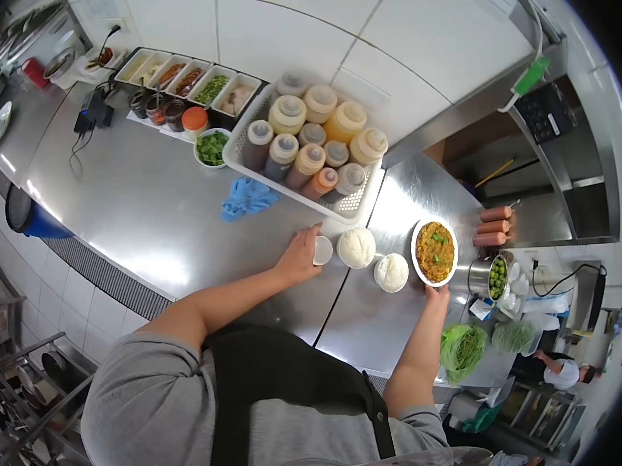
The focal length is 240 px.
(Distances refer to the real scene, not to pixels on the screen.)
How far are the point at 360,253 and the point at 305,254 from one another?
0.14 m

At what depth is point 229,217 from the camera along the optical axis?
0.56 m

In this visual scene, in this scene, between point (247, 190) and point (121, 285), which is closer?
point (247, 190)

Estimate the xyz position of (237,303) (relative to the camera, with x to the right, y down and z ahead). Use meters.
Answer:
(-0.132, 0.129, 0.409)

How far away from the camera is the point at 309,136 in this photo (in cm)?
47.0

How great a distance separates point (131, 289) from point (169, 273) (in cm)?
99.4

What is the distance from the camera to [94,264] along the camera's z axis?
1.06m

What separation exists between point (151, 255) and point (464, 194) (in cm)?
111.2

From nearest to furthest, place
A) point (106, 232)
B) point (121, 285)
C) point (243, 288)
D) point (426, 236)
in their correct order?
point (243, 288), point (106, 232), point (426, 236), point (121, 285)

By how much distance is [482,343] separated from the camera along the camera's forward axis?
29.63 inches

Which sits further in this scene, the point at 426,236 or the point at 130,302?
the point at 130,302

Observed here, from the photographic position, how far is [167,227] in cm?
54.0

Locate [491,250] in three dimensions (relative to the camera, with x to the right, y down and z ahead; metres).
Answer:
(0.803, 0.069, 0.830)

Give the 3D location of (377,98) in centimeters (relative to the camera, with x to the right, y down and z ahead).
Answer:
(15.5, -30.0, 46.2)

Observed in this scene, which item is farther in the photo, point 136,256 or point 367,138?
point 136,256

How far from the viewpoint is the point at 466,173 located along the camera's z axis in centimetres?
178.1

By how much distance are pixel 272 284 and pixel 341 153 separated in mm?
307

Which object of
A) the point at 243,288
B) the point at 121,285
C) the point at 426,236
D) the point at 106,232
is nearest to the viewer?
the point at 243,288

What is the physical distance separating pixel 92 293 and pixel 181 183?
1.33 meters

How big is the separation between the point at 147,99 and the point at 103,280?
1.27 m

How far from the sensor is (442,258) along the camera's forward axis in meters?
0.71

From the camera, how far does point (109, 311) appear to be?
1094mm

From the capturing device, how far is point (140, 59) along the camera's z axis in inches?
17.11
